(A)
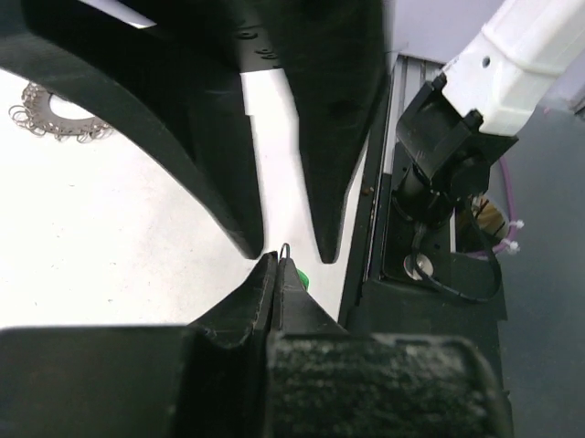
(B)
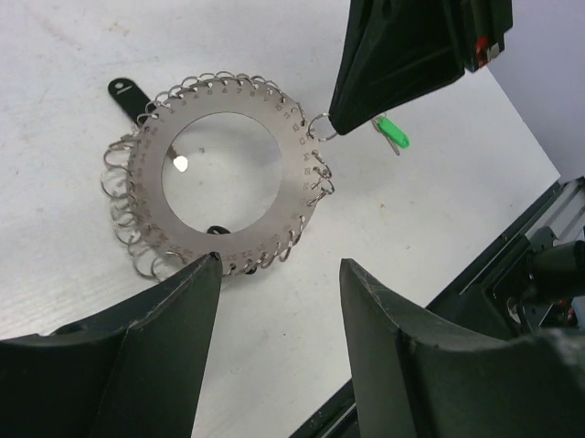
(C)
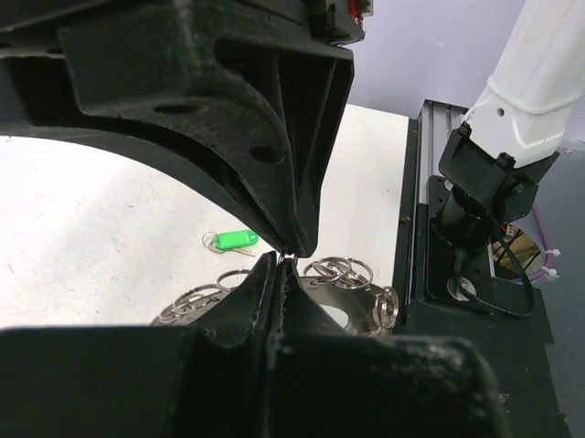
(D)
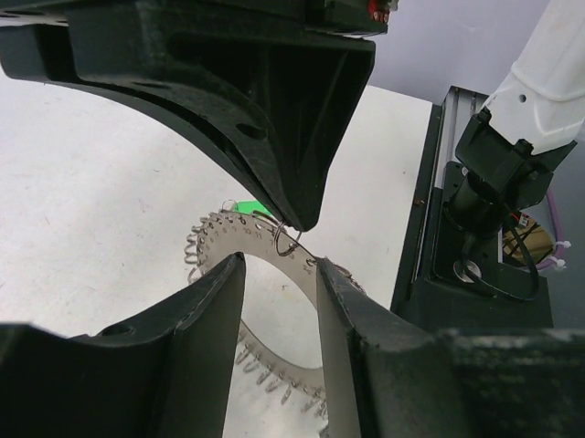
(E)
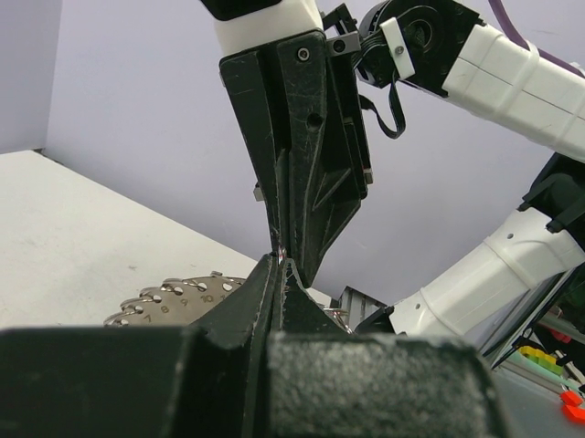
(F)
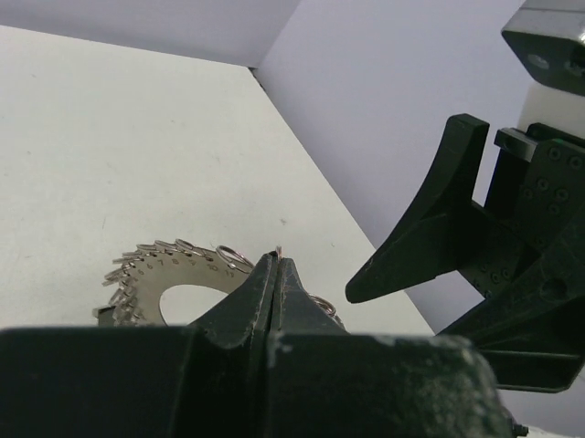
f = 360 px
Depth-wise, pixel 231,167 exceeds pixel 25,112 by 16 centimetres.
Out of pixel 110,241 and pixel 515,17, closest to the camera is pixel 515,17.
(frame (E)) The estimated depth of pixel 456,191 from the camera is 65 centimetres.
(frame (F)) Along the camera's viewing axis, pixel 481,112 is 58 centimetres out.
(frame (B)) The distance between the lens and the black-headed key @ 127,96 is 28 centimetres.
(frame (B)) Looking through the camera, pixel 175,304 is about 9 centimetres away.
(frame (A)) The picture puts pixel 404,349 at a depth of 3 centimetres.
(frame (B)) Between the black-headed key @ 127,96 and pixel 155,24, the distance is 9 centimetres.
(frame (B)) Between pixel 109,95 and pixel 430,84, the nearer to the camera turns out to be pixel 430,84.
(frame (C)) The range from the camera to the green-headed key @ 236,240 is 40 centimetres.
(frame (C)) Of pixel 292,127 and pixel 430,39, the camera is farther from pixel 430,39.
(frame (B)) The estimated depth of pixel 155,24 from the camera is 32 centimetres.
